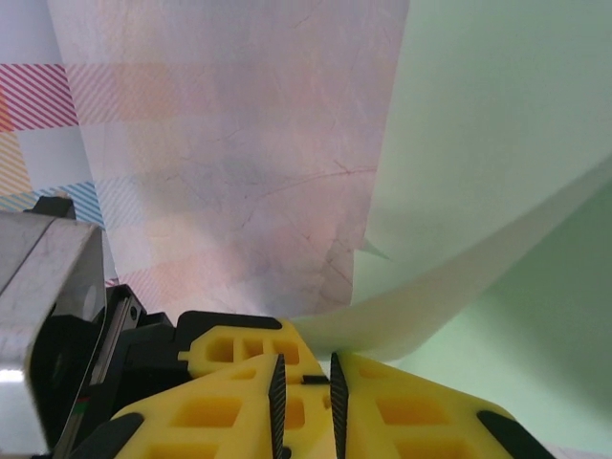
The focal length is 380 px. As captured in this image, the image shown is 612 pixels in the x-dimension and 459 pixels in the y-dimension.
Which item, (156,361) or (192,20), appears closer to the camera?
(156,361)

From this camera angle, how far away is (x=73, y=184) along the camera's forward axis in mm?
575

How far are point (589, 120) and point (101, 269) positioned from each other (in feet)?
0.390

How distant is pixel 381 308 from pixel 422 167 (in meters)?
0.054

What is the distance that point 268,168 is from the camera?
169 millimetres

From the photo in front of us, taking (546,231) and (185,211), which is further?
(185,211)

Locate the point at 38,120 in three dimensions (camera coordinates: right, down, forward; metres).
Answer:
(-0.376, -0.157, 0.532)

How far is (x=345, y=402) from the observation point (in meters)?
0.072

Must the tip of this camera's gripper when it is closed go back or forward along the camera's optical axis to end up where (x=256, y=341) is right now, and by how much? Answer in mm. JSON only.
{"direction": "forward", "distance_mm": 47}

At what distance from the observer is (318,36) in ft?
0.407

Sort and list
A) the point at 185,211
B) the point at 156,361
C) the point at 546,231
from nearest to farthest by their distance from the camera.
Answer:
the point at 546,231, the point at 156,361, the point at 185,211

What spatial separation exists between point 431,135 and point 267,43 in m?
0.081

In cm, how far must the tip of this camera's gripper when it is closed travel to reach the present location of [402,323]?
4.8

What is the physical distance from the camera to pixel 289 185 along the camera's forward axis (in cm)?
15.9

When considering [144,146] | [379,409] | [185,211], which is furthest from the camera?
[144,146]

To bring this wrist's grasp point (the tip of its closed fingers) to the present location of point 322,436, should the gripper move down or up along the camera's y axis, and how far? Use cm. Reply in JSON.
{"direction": "down", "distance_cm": 3.0}

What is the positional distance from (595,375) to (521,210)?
4.0cm

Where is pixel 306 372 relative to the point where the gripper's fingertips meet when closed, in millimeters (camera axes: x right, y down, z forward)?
(0, 15, 41)

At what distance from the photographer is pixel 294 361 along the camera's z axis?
0.459 feet

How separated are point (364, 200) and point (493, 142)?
4.7 centimetres

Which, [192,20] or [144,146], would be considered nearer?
[192,20]

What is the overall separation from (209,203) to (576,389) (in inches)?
7.68

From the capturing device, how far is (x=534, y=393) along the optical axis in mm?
97

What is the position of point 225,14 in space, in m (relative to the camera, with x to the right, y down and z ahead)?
(-0.034, -0.095, 0.164)

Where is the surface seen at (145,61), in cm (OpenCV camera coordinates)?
(-10.7, -11.6, 25.6)

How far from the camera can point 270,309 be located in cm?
20.4

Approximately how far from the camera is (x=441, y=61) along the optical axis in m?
0.094
